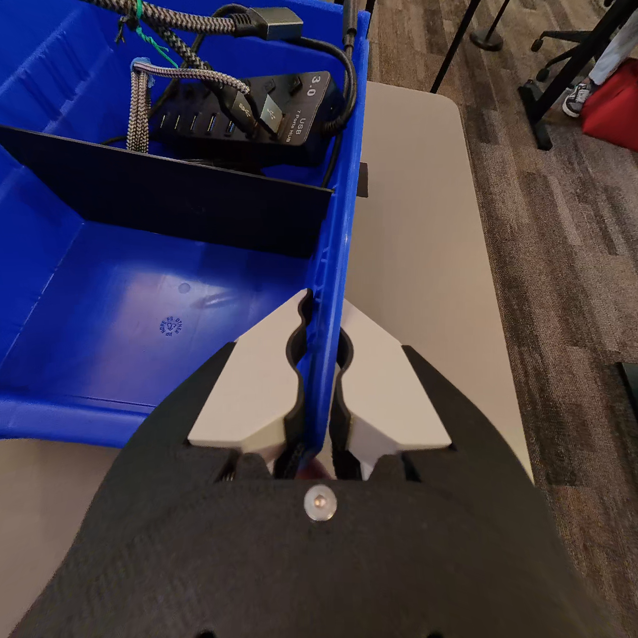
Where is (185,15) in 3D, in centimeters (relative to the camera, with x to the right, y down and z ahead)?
(-6.1, -13.9, 12.3)

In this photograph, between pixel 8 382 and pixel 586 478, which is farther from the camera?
pixel 586 478

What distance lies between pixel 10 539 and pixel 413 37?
2.805 metres

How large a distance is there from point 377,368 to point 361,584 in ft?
0.171

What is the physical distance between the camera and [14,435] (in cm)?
11.3

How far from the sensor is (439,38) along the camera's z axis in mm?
1894

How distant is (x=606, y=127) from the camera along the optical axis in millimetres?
1598

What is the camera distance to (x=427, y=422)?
0.224 feet

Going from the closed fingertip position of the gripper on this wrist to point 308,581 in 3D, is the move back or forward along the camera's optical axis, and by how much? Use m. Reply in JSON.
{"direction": "back", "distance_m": 0.112}

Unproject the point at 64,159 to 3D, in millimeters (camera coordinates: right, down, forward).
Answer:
(-149, -93, 156)

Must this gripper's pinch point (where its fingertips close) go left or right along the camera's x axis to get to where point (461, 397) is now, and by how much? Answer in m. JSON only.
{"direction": "right", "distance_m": 0.040}

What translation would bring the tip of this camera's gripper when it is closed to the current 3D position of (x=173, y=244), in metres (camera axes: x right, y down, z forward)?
(-0.117, -0.045, 0.062)

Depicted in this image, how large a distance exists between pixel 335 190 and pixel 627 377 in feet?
4.937

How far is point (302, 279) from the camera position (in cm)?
21.8

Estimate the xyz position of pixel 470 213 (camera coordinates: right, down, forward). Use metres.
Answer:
(0.154, -0.108, 0.273)

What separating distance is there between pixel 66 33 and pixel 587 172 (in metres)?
2.269

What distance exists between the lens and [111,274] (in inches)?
7.86

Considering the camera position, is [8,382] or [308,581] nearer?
[308,581]

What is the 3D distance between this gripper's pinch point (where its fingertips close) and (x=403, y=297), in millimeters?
105

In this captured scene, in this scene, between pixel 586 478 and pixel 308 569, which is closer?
pixel 308 569

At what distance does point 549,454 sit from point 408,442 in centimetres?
123.2

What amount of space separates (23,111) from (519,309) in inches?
55.45

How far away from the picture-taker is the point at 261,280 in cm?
21.3

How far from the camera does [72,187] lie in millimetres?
178

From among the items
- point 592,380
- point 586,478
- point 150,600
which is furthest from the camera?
point 592,380

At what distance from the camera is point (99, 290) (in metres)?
0.194

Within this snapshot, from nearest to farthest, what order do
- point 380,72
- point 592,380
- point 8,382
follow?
1. point 8,382
2. point 592,380
3. point 380,72
